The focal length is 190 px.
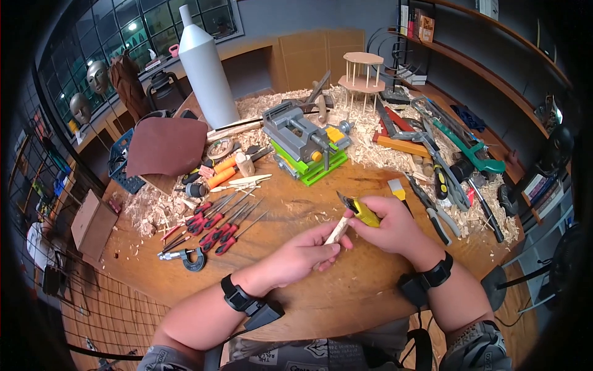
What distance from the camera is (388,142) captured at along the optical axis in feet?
1.494

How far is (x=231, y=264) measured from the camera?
0.337 meters

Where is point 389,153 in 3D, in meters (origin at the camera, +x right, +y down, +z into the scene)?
(0.248, -0.068, 0.459)

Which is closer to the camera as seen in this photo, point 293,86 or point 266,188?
point 266,188

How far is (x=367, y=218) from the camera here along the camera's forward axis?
24.3 centimetres

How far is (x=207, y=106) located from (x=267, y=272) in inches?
19.44

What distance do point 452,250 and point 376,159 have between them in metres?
0.290

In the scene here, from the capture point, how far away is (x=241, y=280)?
9.58 inches

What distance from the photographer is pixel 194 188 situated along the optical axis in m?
0.421

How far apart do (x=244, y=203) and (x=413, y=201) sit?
388mm

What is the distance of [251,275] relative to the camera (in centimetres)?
24.3

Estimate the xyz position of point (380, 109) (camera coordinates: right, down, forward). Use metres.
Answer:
(0.285, -0.234, 0.561)

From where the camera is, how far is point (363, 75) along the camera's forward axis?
21.50 inches

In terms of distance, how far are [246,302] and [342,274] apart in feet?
0.573

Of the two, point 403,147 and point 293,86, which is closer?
point 403,147

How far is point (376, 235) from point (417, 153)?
30.9 cm

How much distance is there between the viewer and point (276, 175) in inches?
18.25

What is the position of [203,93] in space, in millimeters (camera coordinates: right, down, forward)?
(-273, -252, 471)

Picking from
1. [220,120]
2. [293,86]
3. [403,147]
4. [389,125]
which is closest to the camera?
[403,147]

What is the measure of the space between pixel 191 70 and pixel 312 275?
59.0 cm

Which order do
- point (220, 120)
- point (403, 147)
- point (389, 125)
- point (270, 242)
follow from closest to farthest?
point (270, 242) → point (403, 147) → point (389, 125) → point (220, 120)

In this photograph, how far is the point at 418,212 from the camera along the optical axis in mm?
352

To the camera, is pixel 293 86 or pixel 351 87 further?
pixel 293 86
